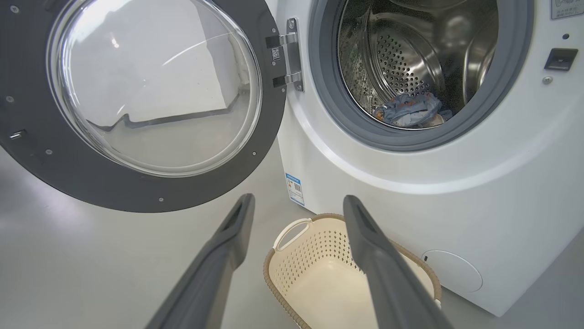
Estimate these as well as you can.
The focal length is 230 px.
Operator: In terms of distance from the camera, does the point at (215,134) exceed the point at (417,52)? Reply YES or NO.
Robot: NO.
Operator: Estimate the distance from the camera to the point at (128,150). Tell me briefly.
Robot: It's 347 millimetres away.
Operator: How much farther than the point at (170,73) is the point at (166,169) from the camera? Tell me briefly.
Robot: Roughly 52 millimetres.
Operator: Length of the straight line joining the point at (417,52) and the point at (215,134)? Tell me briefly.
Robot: Roughly 549 millimetres in a straight line.
